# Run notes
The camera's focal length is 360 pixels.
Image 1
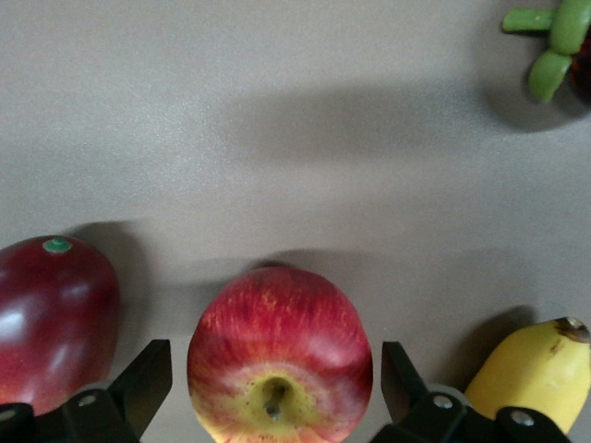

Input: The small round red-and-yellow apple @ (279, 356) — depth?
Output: 118 millimetres
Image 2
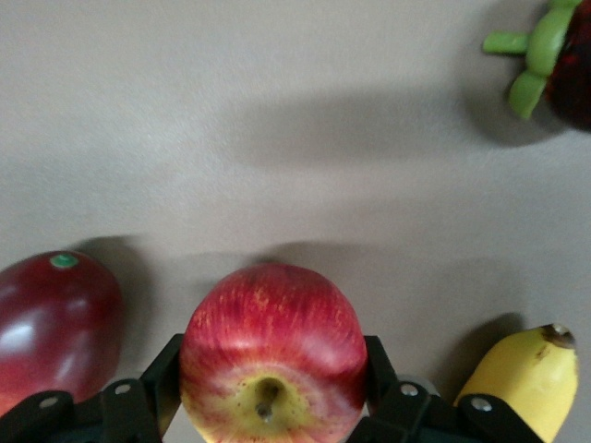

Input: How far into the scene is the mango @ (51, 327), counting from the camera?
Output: 142 millimetres
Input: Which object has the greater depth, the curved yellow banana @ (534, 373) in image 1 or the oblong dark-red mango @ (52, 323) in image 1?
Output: the curved yellow banana
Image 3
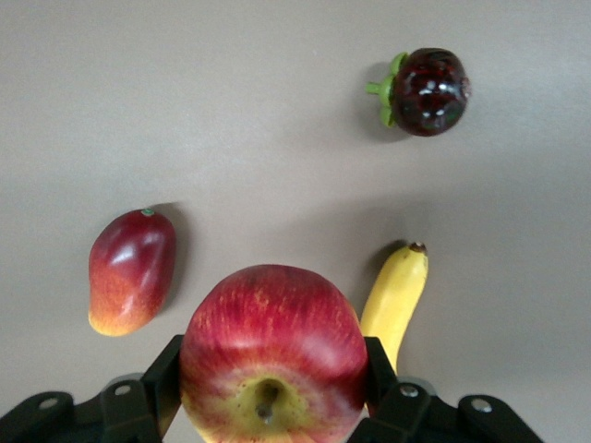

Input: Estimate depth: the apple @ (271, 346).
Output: 113 millimetres
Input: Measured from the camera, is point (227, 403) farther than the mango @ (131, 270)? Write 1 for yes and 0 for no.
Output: 0
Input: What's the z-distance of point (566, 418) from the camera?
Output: 361 millimetres
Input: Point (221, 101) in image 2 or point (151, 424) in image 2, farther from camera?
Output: point (221, 101) in image 2
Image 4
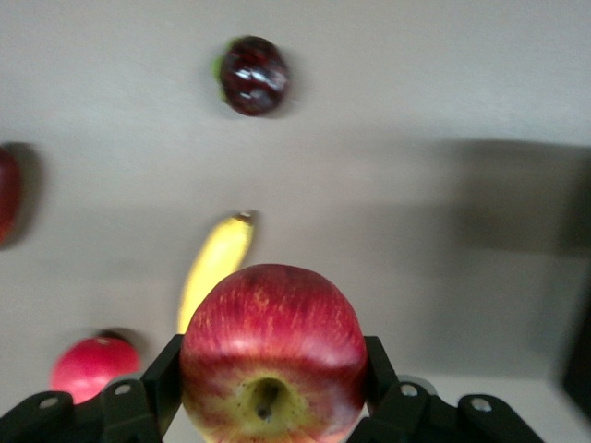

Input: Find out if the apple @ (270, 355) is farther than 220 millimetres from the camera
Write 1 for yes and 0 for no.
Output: 0
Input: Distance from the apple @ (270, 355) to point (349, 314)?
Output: 34 millimetres
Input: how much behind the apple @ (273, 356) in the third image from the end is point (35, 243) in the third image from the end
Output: 73 millimetres
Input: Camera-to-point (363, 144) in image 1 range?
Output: 164 millimetres
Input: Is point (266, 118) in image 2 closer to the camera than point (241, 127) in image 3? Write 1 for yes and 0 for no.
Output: 1
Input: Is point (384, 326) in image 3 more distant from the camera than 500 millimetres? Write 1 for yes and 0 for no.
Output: 0
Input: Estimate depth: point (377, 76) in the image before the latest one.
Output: 291 millimetres
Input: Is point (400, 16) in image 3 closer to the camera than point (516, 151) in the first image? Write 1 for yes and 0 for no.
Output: 0
